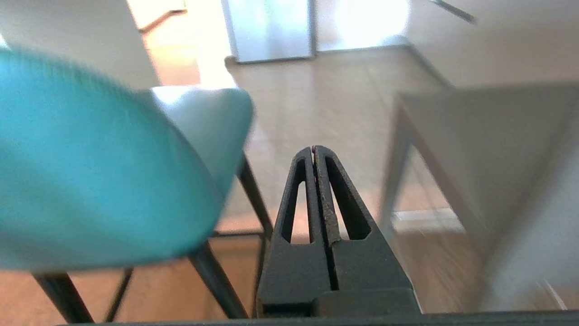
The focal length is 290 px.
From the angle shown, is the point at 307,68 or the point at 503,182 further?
the point at 307,68

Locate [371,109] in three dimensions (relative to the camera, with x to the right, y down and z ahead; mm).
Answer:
(450, -306, 1613)

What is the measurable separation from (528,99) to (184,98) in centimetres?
64.1

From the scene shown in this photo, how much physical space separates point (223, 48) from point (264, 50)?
54.2cm

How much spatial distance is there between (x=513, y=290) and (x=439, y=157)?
19.2 cm

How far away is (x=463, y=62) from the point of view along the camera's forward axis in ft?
4.74

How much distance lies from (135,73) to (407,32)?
1971 millimetres

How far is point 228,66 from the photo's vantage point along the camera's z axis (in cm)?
227.8

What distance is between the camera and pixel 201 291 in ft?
2.94

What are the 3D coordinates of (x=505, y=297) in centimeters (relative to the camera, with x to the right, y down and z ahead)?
(24.2, 14.9, 32.3)

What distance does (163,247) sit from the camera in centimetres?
33.7

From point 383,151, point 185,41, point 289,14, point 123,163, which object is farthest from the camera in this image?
point 185,41

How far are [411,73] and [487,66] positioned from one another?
2.105 ft

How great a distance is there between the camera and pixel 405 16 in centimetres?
213.1

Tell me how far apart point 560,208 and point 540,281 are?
11.1 centimetres

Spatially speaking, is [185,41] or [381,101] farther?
[185,41]

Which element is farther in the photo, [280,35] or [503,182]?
[280,35]

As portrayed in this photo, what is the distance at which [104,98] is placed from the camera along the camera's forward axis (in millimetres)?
201

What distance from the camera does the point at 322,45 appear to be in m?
2.30

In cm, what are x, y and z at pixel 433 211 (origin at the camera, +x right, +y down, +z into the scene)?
(51.6, 16.9, 104.4)

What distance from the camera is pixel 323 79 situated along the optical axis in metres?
1.93

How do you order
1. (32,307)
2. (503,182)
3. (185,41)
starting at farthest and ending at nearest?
(185,41), (32,307), (503,182)

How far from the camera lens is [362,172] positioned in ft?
4.12
